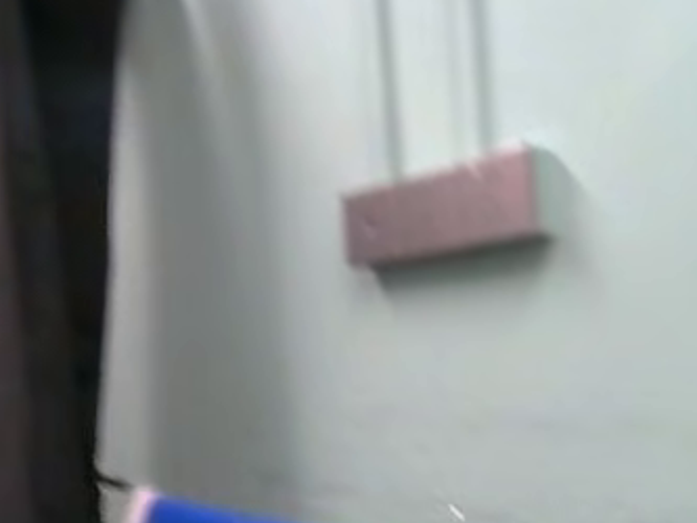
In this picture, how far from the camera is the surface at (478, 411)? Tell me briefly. Somewhere near 0.910 metres.
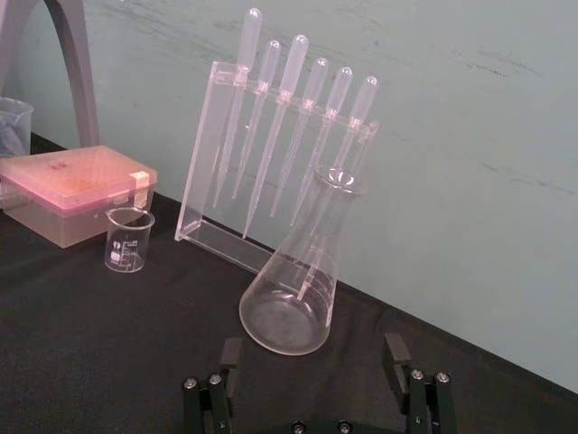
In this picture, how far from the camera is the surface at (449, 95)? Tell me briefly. Somewhere near 0.552 metres.
